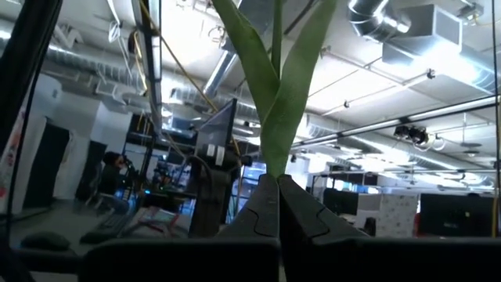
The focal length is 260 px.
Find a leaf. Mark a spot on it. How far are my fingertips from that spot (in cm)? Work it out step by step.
Where the fingertips would meet: pixel (277, 185), depth: about 10.9 cm
Leaf: pixel (244, 37), depth: about 12.5 cm
Ahead = object depth - fingertip depth = 12.5 - 10.9 = 1.6 cm
Right of the fingertips: about -1.5 cm
Down from the fingertips: about -7.0 cm
Distance = sqrt(ahead^2 + right^2 + down^2) = sqrt(1.6^2 + (-1.5)^2 + (-7.0)^2) = 7.3 cm
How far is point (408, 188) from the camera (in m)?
5.113
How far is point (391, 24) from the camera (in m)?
2.055
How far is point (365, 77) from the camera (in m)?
3.590
